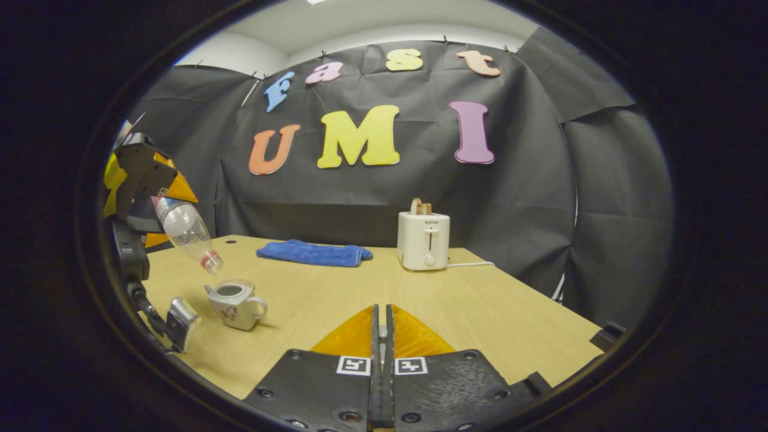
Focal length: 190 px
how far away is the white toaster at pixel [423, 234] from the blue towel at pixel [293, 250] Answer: roughly 15.9in
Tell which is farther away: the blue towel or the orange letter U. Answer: the orange letter U
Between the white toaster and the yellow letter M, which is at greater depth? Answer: the yellow letter M
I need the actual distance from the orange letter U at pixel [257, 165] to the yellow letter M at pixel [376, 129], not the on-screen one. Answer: roughly 25.4in
